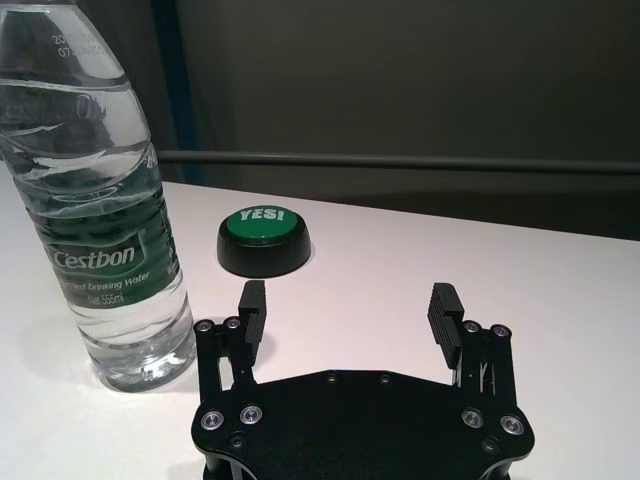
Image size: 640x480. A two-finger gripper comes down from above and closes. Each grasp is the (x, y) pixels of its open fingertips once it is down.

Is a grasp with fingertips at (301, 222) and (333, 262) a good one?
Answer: No

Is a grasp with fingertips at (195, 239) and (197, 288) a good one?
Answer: No

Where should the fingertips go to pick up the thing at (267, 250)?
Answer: [[216, 249], [313, 249]]

